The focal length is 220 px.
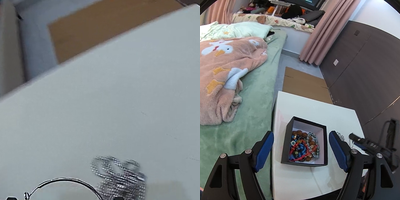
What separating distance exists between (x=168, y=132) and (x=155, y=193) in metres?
0.055

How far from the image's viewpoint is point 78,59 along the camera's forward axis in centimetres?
29.2

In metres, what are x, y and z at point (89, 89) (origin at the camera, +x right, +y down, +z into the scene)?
(-0.011, -0.012, 0.254)

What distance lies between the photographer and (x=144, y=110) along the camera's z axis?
0.214 meters

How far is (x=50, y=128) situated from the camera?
24.2 cm

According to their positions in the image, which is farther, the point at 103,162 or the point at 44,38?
the point at 44,38

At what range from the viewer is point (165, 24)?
27.3 cm

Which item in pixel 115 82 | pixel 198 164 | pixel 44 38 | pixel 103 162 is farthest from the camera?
pixel 44 38

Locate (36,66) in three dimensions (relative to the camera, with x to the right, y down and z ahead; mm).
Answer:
(-314, -175, 1102)

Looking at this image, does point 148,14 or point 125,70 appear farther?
point 148,14

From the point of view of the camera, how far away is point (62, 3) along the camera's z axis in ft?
4.688

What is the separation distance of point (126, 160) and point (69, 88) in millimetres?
118

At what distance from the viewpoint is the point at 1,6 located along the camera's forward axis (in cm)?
114.0

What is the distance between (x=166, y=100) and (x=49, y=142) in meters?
0.129

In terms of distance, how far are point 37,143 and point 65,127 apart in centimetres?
3.6

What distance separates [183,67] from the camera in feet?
0.743

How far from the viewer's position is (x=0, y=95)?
2.064 feet

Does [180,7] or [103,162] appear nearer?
[103,162]

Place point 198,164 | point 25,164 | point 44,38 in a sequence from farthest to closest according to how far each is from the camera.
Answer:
point 44,38 → point 25,164 → point 198,164

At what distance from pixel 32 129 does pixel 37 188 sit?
7.5 centimetres

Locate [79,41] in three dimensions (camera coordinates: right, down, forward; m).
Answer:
(-0.094, -0.291, 1.089)

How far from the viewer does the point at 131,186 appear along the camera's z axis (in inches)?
6.95
